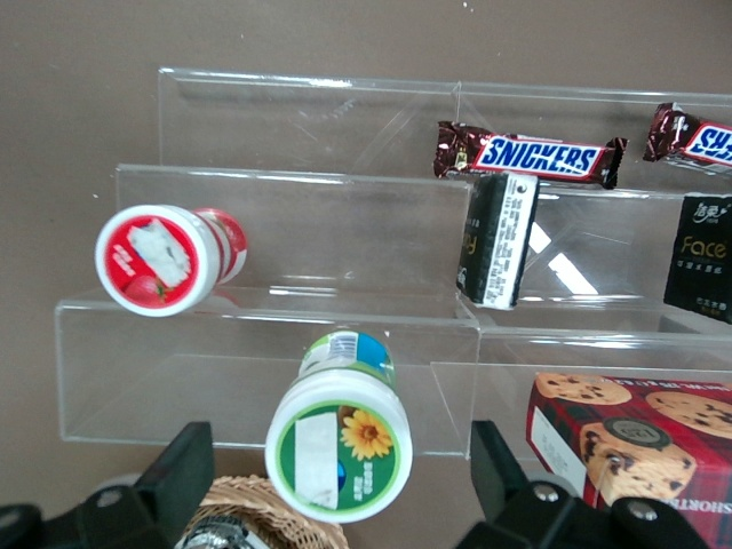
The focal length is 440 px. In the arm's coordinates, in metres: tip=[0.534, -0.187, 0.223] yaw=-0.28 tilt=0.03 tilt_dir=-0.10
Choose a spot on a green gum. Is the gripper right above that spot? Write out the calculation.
Green gum: at (341, 447)
Spot straight below the gripper: (344, 421)
Gap right in the picture ≈ -0.001 m
Gap up in the picture ≈ -0.010 m
Picture right, in the arm's axes = (cos(yaw), sin(yaw)) = (cos(-0.28), sin(-0.28)) = (0.961, -0.276)
Picture up, in the arm's axes = (-sin(yaw), cos(yaw)) = (0.276, 0.961)
Move = gap right · picture right + gap up · picture up = -0.001 · (0.961, -0.276) + (-0.010) · (0.276, 0.961) = (-0.004, -0.009) m
New position = tip + move = (0.534, -0.187) + (-0.004, -0.009) = (0.530, -0.196) m
Distance to move = √((-0.004)² + (-0.009)²) = 0.010 m
Lined up (within 0.02 m)? 0.010 < 0.02, so yes
